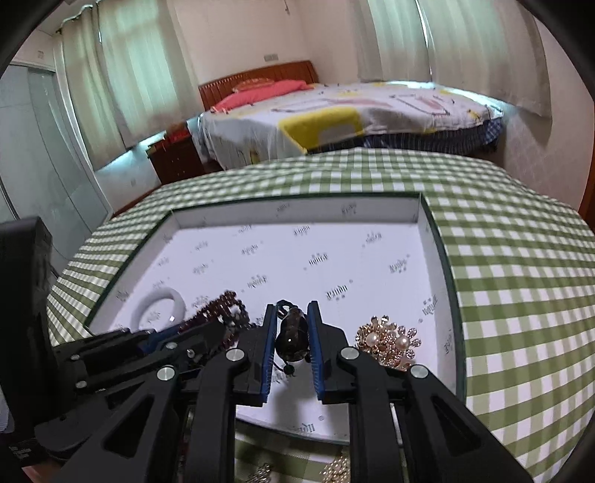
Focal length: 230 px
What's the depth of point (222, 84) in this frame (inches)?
71 inches
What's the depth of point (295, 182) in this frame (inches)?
13 inches
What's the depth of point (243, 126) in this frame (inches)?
26 inches
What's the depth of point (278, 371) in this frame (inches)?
5 inches
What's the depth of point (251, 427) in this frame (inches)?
4 inches
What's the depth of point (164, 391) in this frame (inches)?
2 inches
